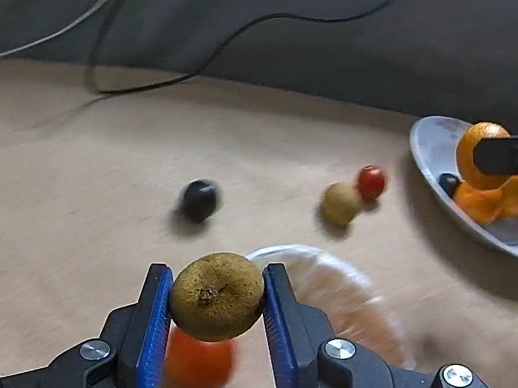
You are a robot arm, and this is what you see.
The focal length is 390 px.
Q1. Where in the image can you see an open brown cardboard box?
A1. I don't see an open brown cardboard box.

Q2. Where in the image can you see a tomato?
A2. [200, 360]

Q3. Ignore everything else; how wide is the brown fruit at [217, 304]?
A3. The real-world width of the brown fruit at [217, 304] is close to 2.6 centimetres.

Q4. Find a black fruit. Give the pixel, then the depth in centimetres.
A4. [200, 199], 21.7 centimetres

